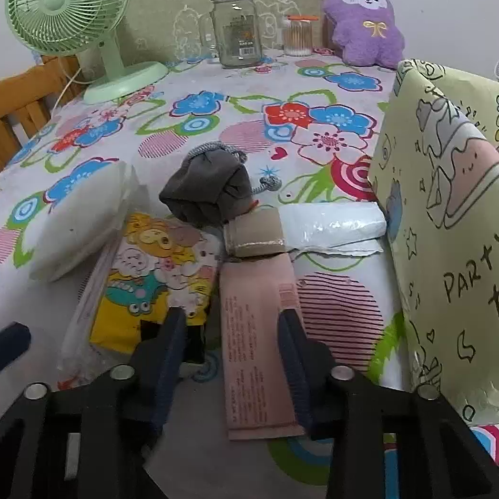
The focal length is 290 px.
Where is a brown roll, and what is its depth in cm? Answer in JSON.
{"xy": [258, 236], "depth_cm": 16.1}
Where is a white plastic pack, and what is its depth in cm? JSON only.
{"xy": [334, 224], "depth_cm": 15.7}
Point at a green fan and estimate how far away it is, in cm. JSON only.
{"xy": [76, 12], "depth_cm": 28.1}
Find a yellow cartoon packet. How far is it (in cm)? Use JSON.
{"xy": [148, 278], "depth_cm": 12.8}
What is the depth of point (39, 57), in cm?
49.2
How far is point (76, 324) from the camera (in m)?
0.131
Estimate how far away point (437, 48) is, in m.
0.437
